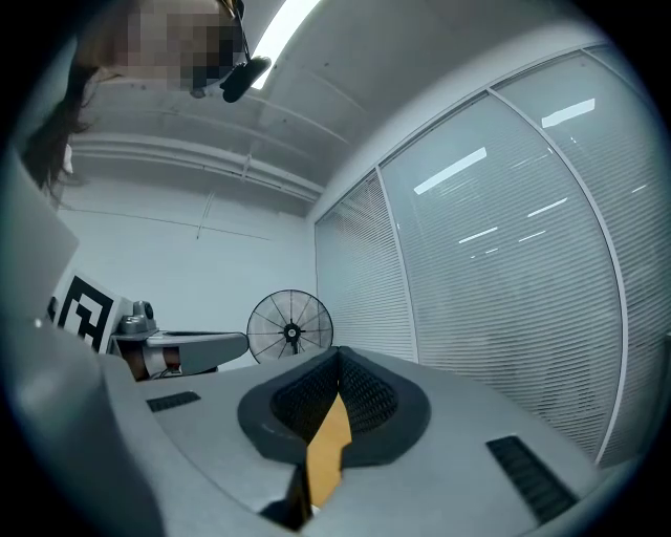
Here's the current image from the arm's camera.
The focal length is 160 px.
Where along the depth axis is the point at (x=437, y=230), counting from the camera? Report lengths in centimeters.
80.1cm
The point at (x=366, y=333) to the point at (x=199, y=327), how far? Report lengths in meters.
1.488m
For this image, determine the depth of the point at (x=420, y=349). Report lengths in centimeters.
78.5cm
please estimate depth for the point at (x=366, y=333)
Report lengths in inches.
43.9in
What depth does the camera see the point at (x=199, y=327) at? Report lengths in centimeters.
112.7cm
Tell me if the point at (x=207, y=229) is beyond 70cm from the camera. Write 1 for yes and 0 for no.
1
